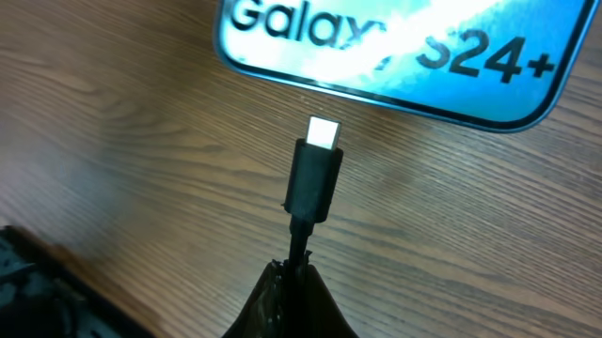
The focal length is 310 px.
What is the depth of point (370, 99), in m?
0.07
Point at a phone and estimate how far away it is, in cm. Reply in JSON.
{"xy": [461, 61], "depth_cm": 6.1}
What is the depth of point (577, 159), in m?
0.21
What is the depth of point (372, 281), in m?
0.25
